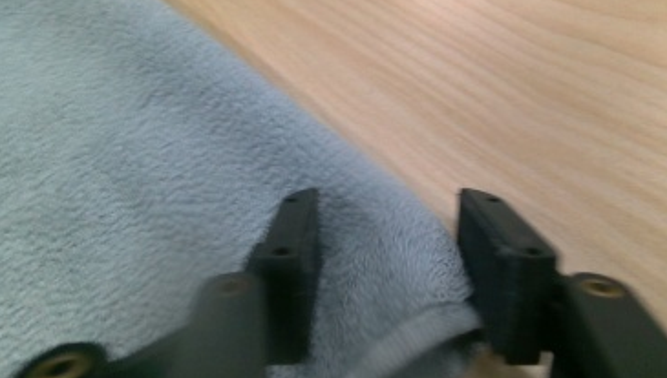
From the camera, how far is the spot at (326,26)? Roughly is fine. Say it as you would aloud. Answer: sixteen centimetres
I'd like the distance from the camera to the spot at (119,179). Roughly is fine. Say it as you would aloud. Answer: twelve centimetres
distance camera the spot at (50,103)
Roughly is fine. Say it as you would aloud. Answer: fourteen centimetres
